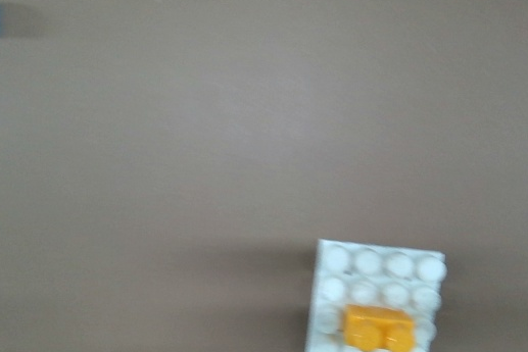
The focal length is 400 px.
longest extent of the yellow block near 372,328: 6.4 centimeters
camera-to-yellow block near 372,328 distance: 37.0 centimeters
